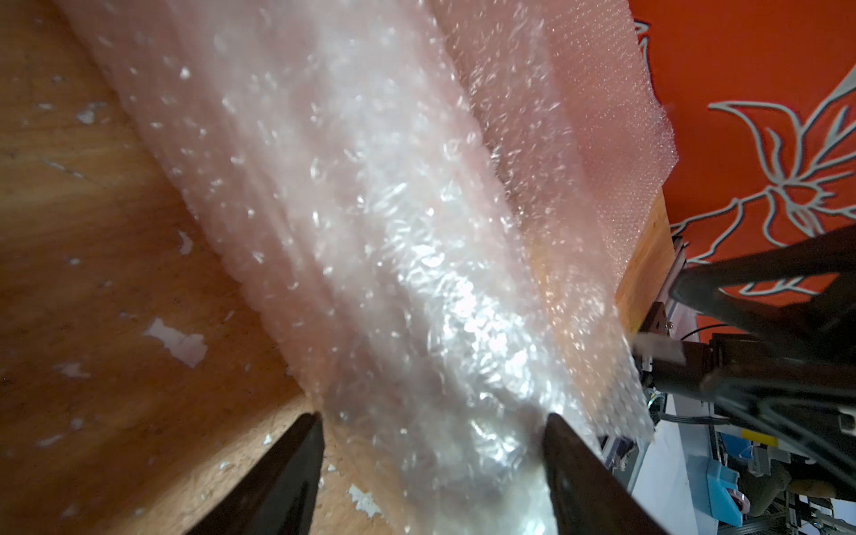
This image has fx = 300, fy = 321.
In the gripper frame, what is the left/right and up/down move toward the bubble wrap sheet at (370, 183)? [cm] Answer in a sentence.
The planar move that aligns the end effector with the bubble wrap sheet at (370, 183) is 1.4 cm to the left and 7.2 cm up.
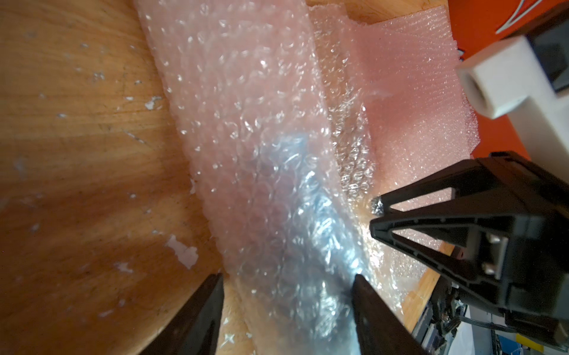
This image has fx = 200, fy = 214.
In the gripper frame, what is the left/right and up/down move toward the bubble wrap at (234, 51)? [cm] Answer in a sentence.
The planar move that aligns the end effector with the bubble wrap at (234, 51) is 2.4 cm to the left and 9.3 cm up.
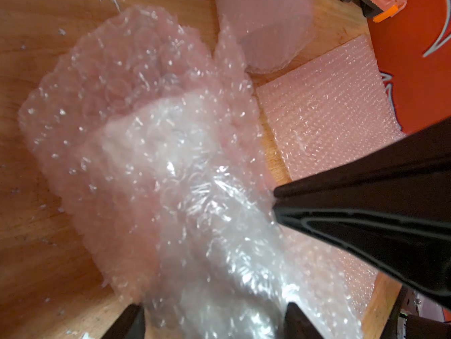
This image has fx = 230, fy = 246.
In the gripper frame, what is the left/right and up/down move toward the bubble wrap at (326, 106)? [cm] Answer in a sentence.
The planar move that aligns the end effector with the bubble wrap at (326, 106) is 15.6 cm to the right and 4.1 cm up.
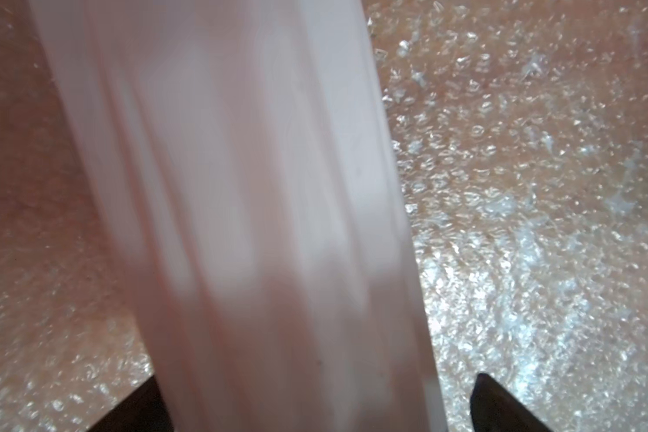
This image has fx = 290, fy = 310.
In the gripper frame, what is the left/right and up/down move toward the bubble wrap sheet at (559, 81)? [cm] Answer in a sentence.
The planar move that aligns the end effector with the bubble wrap sheet at (559, 81) is 10.8 cm to the right and 8.2 cm up.
